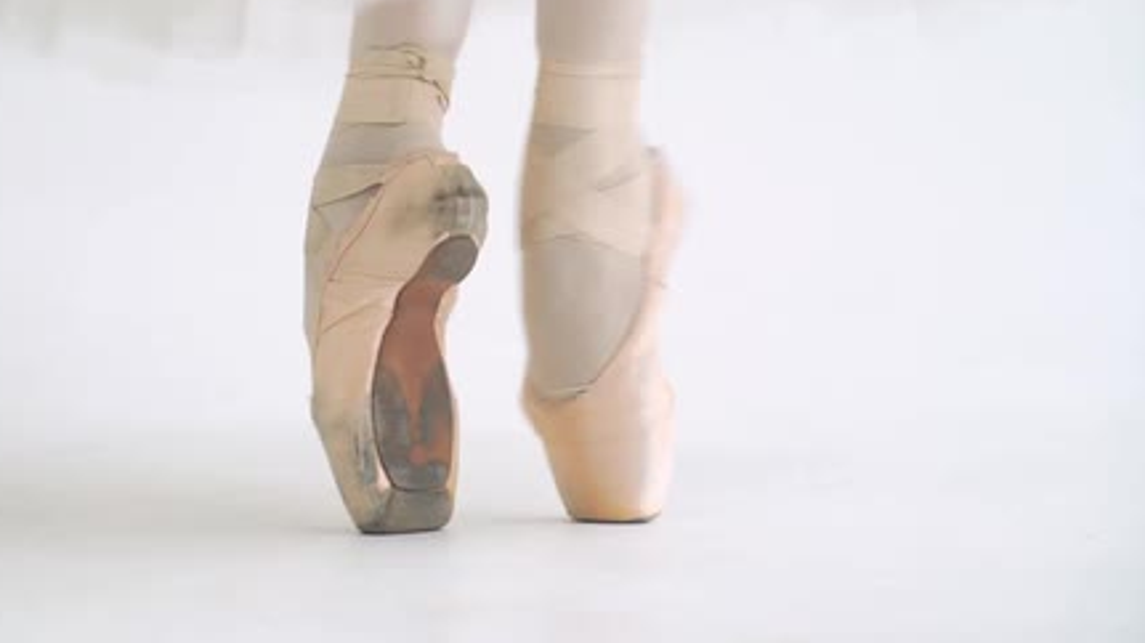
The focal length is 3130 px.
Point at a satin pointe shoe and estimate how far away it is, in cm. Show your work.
Pixel: (391, 317)
Endpoints: (386, 530), (402, 62)
Size in the image = √((402 - 386)² + (530 - 62)²) = 468 px
Real size ≈ 27.8 cm
Depth = focal length · real size / size in the image = 3130 · 27.8 / 468 = 185.9 cm
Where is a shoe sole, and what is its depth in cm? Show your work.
Pixel: (418, 397)
Endpoints: (405, 530), (439, 243)
Size in the image = √((439 - 405)² + (530 - 243)²) = 289 px
Real size ≈ 17.4 cm
Depth = focal length · real size / size in the image = 3130 · 17.4 / 289 = 188.4 cm
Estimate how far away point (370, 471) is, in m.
1.872
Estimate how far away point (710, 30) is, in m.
1.922
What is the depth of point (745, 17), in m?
1.895
